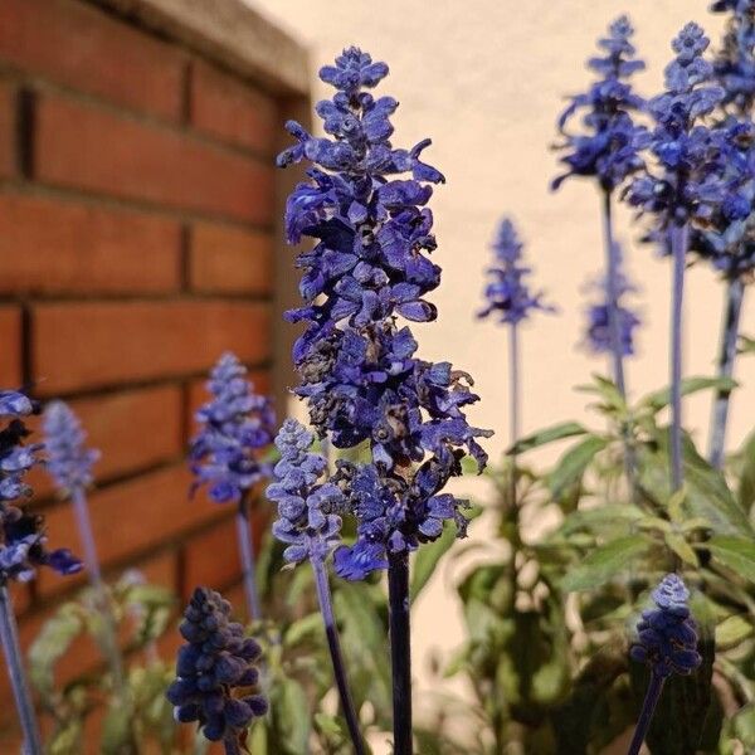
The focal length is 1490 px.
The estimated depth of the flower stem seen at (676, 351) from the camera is 40.7 cm.
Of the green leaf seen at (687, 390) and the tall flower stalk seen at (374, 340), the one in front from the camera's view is the tall flower stalk.
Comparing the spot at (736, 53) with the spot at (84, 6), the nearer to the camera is the spot at (736, 53).
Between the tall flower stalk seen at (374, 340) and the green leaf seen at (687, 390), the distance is 17.8 cm.
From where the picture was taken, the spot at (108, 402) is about 65.7 cm away.
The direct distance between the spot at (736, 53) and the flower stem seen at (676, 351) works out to 9.4 cm.
